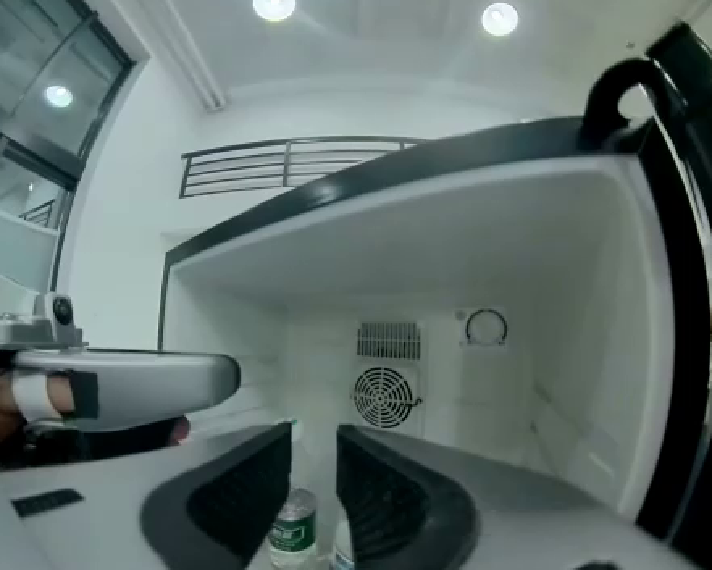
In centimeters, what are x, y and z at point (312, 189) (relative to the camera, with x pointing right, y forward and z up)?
(-2.5, 14.2, 5.9)

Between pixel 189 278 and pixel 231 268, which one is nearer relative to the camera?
pixel 231 268

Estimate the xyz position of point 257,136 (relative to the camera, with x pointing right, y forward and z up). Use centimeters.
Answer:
(-139.4, 316.5, 226.7)

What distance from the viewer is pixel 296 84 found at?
3.32 metres

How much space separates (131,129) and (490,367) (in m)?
3.70

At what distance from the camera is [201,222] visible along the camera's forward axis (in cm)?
266.8

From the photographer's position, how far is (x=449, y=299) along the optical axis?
0.960ft

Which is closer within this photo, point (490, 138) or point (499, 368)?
point (490, 138)

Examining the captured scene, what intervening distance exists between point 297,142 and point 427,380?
364.3cm

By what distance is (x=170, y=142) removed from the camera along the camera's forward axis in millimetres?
2601

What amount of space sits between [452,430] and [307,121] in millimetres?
4067

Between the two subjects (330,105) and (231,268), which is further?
(330,105)

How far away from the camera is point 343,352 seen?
0.35 m

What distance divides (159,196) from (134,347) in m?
2.02

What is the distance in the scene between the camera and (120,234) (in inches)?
74.74

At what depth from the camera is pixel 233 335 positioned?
300 millimetres

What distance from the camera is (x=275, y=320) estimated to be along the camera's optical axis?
371 mm
